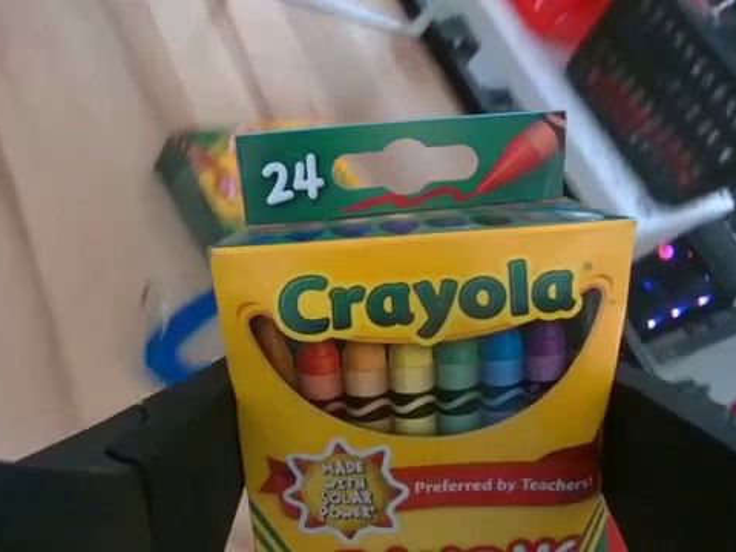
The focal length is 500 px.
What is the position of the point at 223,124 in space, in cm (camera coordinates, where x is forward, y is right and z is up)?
(28.9, -8.3, 8.7)

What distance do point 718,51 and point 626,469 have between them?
0.183 metres

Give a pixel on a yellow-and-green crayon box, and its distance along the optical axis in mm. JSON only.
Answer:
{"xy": [422, 353], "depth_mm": 85}

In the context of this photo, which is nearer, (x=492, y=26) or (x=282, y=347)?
(x=282, y=347)

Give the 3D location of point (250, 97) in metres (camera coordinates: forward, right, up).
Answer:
(0.315, -0.073, 0.112)

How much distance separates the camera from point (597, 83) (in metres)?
0.228

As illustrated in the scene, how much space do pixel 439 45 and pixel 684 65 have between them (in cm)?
34.8

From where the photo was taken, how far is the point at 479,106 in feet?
1.580

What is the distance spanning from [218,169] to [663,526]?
214 millimetres

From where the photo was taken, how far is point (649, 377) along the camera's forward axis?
0.086 m

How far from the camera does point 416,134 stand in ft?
0.346

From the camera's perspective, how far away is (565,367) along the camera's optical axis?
85 mm

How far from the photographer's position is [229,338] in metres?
0.084

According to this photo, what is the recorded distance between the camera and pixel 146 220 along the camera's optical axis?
0.752ft

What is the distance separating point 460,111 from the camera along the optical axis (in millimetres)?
487

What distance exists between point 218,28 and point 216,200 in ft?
0.563

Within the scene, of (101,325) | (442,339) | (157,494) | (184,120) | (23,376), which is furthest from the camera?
(184,120)

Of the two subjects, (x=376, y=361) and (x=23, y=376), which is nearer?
(x=376, y=361)
